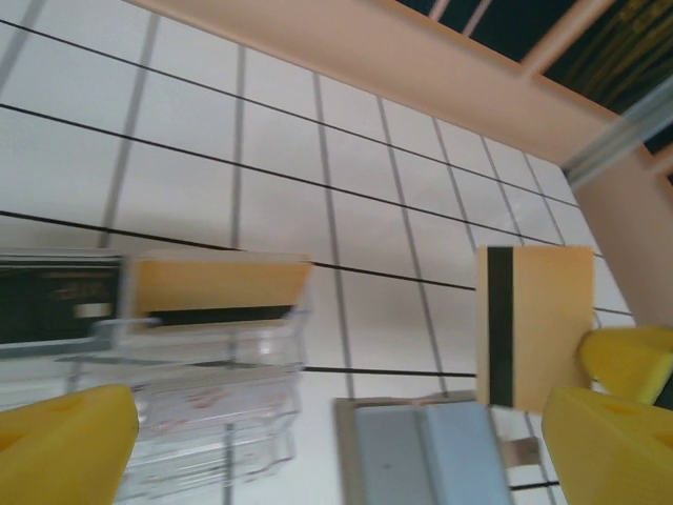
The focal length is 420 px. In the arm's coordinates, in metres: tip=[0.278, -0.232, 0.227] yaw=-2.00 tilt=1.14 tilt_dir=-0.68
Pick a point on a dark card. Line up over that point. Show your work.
Dark card: at (53, 300)
Spot straight below the gripper: (169, 491)
Gap right in the image: about -0.082 m
Gap up in the image: about 0.064 m
Image right, in the arm's axes = (cos(yaw), sin(yaw)) = (cos(-2.00), sin(-2.00)) = (-0.416, -0.909)
Image up, in the arm's axes = (-sin(yaw), cos(yaw)) = (0.909, -0.416)
Move = gap right * image right + gap up * image up = -0.082 * (-0.416, -0.909) + 0.064 * (0.909, -0.416) = (0.092, 0.048) m
Target = tip + move = (0.278, -0.232) + (0.092, 0.048) = (0.370, -0.184) m
Length of the move = sqrt(0.092^2 + 0.048^2) = 0.104 m
Already lined up (within 0.02 m)? 0.104 >= 0.02, so no
